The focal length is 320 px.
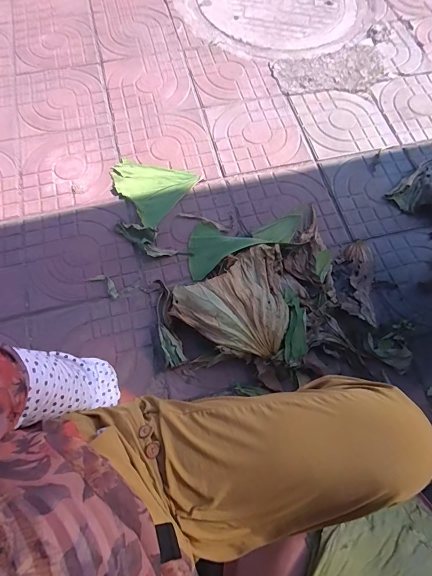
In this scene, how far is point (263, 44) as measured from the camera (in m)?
1.323

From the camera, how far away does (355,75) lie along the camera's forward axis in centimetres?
125.6

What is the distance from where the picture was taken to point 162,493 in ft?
1.178

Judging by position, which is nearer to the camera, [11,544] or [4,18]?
[11,544]

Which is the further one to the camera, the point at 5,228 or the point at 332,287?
the point at 5,228

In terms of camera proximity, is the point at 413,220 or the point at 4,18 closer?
the point at 413,220

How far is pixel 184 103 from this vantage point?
3.828 ft

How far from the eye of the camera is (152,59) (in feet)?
4.080

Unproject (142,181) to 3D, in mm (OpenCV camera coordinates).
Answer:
(-232, -336, 1022)

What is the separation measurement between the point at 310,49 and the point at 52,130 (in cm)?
106.2

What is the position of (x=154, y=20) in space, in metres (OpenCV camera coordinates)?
(-0.258, -1.122, 1.364)

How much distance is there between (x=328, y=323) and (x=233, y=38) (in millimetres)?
1247

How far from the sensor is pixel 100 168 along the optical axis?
1045mm

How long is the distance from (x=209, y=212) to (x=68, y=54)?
934mm

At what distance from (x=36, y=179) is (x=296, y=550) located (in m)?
1.151

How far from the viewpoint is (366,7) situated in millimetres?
1458

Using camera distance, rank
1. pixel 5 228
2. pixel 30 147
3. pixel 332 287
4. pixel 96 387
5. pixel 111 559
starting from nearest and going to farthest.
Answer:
pixel 111 559 < pixel 96 387 < pixel 332 287 < pixel 5 228 < pixel 30 147

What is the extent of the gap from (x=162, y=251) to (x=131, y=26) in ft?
3.553

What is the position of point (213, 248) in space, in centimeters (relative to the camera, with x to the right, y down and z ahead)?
(-0.7, -11.2, 91.0)

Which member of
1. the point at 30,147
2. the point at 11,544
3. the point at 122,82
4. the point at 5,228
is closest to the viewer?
the point at 11,544

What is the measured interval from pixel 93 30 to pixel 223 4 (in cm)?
58.2

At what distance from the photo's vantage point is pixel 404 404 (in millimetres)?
342

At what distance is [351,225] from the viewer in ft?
3.265
